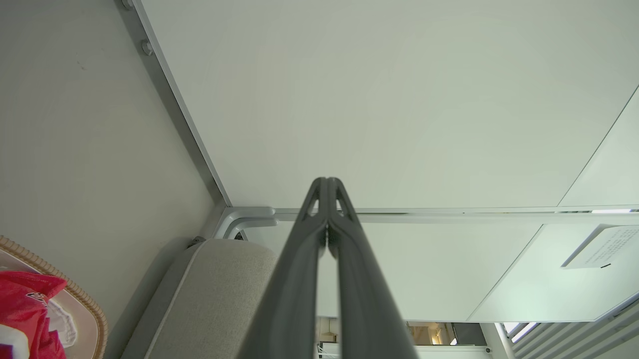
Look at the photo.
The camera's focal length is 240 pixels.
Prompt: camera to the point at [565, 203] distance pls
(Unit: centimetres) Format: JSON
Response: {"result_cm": 82.0}

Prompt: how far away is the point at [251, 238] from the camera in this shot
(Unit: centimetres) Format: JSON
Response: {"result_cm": 106.6}

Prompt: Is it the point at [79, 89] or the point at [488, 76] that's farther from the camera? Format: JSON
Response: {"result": "point at [488, 76]"}

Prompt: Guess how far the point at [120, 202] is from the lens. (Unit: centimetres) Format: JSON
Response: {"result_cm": 57.8}

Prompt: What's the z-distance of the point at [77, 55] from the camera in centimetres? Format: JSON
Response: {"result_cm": 47.6}

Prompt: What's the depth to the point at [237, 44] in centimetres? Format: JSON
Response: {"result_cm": 58.0}

